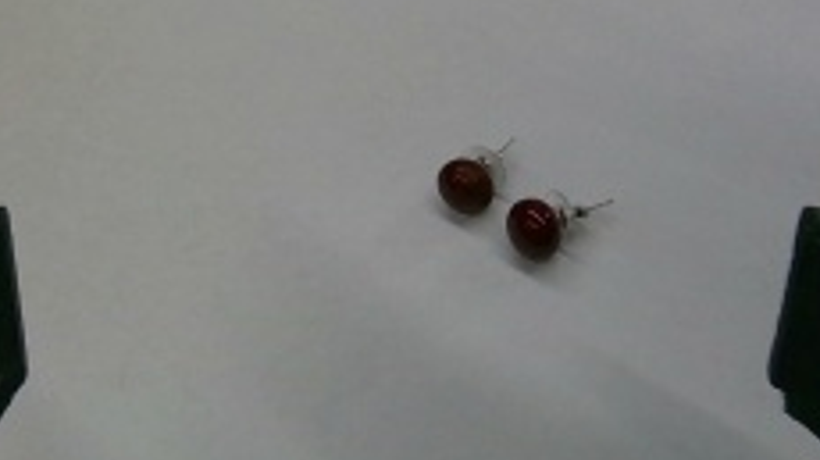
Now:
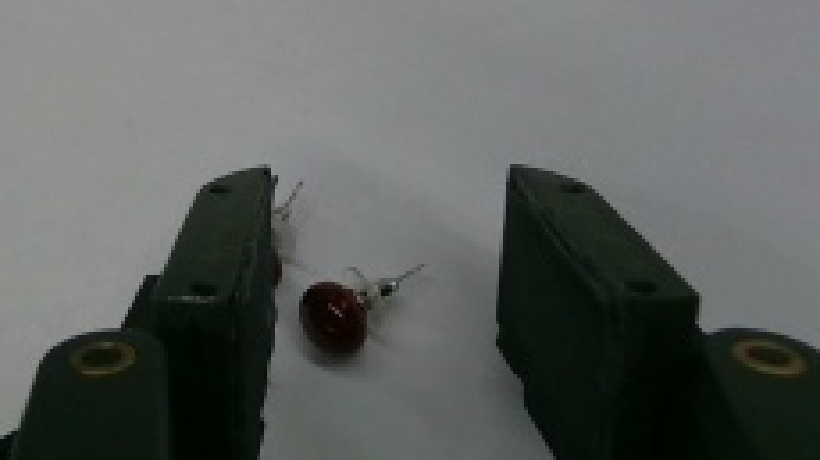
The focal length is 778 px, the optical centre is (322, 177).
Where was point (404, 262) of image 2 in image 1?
[595, 196]
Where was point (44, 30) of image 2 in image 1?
[316, 33]
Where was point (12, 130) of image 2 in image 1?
[287, 96]
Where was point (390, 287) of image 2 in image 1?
[583, 211]
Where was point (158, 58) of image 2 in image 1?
[402, 54]
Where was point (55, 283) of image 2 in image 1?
[311, 197]
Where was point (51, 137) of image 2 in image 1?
[316, 102]
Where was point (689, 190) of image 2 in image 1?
out of view
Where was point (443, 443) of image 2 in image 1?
[620, 334]
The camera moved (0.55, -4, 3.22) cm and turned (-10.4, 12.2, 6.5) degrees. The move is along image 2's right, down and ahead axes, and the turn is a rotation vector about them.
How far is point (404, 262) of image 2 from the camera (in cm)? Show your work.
Same point in image 1: (595, 196)
Lens distortion: small
Without the rotation = (595, 196) rotated by (10.4, -12.2, -6.5) degrees = (414, 35)
Parallax in y = 35 - 262 = -227 px
Pixels from centre = 35 - 177 = -142 px
Depth = (focal length * move down - pixels from centre * move ahead) / parallax = (778 * (-4) - (-142) * 3.22) / (-227) = (-3112 - (-457.24)) / (-227) = -2654.76 / (-227) = 11.7 cm
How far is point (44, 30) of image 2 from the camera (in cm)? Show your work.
Same point in image 1: (316, 33)
Lens distortion: small
Without the rotation = (316, 33) rotated by (10.4, -12.2, -6.5) degrees = (116, -115)
Parallax in y = -115 - 30 = -145 px
Pixels from centre = -115 - 177 = -292 px
Depth = (focal length * move down - pixels from centre * move ahead) / parallax = (778 * (-4) - (-292) * 3.22) / (-145) = (-3112 - (-940.24)) / (-145) = -2171.76 / (-145) = 15.0 cm
